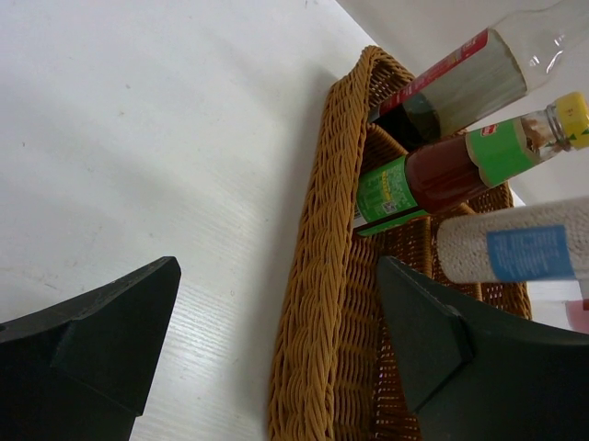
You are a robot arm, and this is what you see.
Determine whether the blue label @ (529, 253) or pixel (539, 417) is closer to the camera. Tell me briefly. Pixel (539, 417) is the nearer one.
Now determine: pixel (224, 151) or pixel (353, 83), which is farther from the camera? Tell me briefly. Farther: pixel (353, 83)
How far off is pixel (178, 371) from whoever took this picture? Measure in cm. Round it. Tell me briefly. Pixel (178, 371) sits about 21 cm away.
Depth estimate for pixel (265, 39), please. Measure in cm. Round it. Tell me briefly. It's 36 cm away.
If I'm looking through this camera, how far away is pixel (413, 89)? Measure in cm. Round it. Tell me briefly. Its depth is about 32 cm.
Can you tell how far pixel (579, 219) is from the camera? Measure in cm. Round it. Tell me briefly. Depth: 25 cm.
